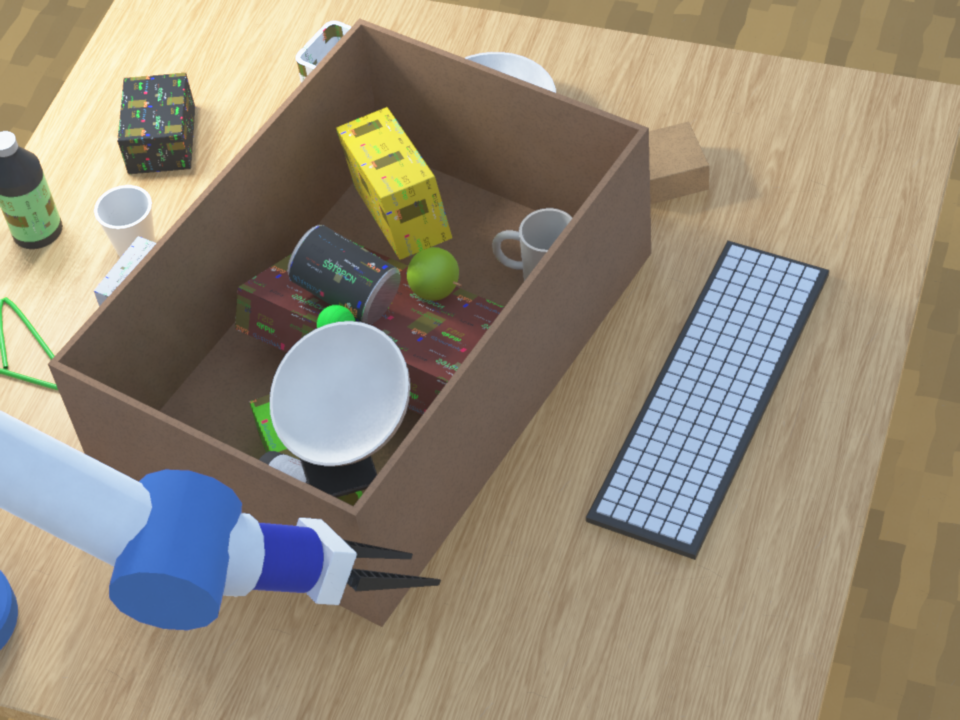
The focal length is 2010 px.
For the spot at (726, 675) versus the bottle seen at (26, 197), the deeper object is the bottle seen at (26, 197).
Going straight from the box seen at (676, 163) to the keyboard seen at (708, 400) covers 0.35 m.
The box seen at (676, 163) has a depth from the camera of 2.49 m.
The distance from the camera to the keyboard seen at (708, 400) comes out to 2.30 m.
